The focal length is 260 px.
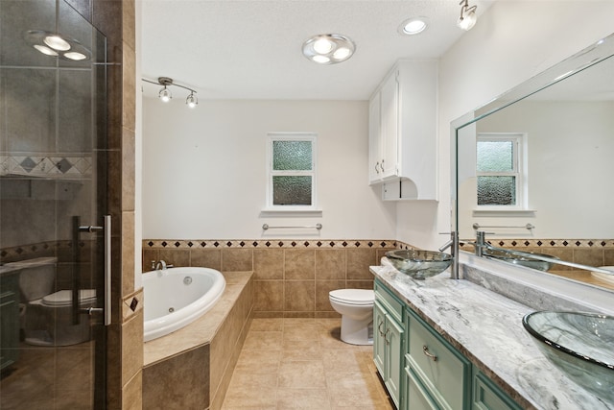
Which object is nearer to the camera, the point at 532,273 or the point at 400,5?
the point at 532,273

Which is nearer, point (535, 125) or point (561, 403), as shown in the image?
point (561, 403)

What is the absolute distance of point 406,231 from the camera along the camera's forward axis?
2779mm

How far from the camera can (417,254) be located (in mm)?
2053

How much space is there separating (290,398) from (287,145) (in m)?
2.43

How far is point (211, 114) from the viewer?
302cm

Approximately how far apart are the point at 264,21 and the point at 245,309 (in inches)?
94.8

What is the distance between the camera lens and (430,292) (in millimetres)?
1435

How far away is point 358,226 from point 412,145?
1.21 meters

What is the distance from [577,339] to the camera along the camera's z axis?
84cm

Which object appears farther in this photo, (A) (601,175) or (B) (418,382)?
(B) (418,382)

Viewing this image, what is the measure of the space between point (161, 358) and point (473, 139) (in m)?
2.19

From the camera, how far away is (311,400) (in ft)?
5.86

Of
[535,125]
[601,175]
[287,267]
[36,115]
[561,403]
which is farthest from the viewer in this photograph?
[287,267]

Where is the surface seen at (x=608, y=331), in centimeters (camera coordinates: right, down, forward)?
(98, 41, 85)

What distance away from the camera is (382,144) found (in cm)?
256

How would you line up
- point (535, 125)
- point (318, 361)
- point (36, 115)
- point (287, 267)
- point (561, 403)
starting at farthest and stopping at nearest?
point (287, 267) → point (318, 361) → point (535, 125) → point (36, 115) → point (561, 403)

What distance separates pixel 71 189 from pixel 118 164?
0.17 meters

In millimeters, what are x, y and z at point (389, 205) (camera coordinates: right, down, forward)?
(961, 0, 3076)

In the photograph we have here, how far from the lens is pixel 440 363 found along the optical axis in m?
1.08

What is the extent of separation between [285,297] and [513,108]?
2.63 meters

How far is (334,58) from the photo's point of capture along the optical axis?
2.06 meters

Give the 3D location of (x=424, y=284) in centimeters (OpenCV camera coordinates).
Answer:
(70, 48, 157)
